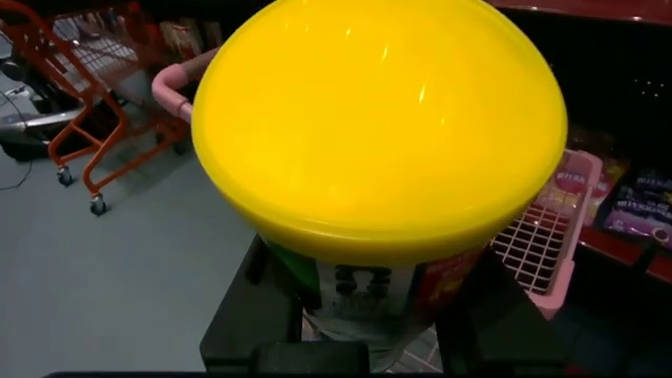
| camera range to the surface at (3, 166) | 209.4 centimetres |
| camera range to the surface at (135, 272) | 134.8 centimetres |
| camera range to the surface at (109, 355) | 110.8 centimetres |
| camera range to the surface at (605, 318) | 90.9 centimetres |
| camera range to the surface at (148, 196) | 166.9 centimetres |
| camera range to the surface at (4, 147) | 205.2 centimetres |
